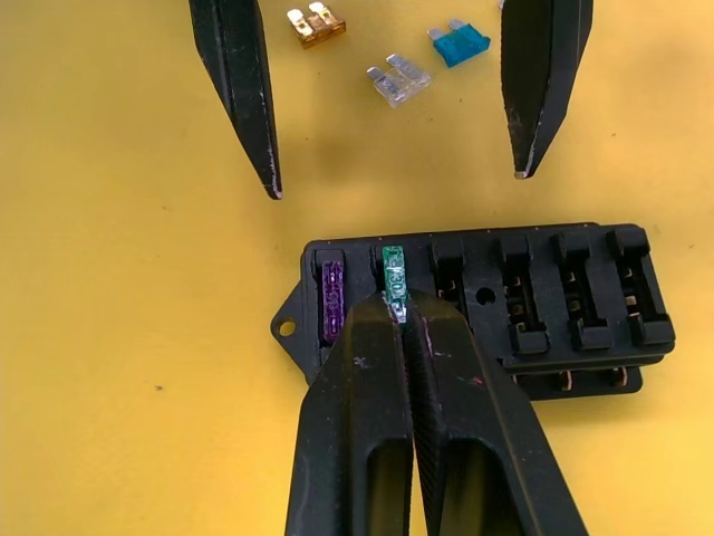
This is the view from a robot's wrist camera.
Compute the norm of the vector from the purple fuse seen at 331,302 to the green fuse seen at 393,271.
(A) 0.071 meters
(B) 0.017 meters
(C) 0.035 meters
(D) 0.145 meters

B

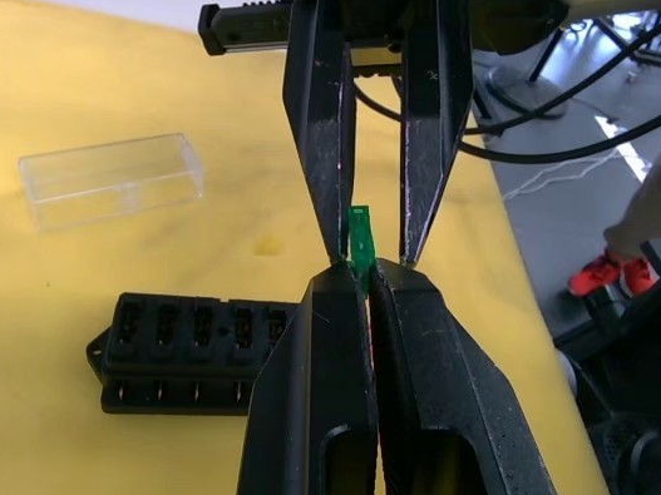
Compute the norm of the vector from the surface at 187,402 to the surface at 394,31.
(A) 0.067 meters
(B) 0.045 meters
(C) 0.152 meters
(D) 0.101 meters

C

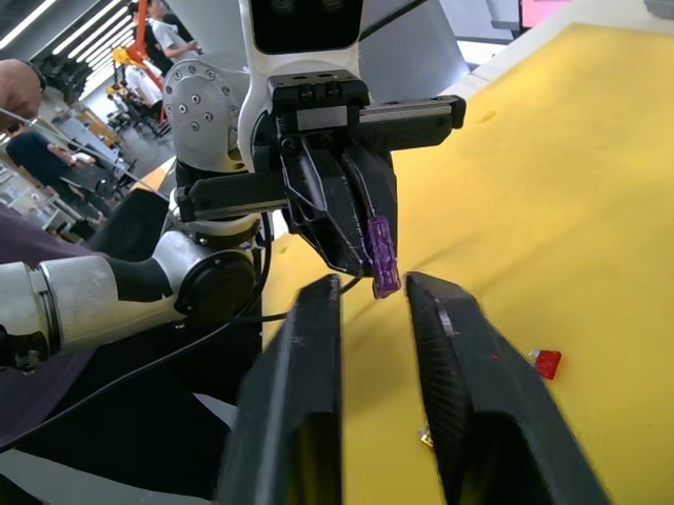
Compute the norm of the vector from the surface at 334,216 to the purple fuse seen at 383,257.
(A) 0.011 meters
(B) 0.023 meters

B

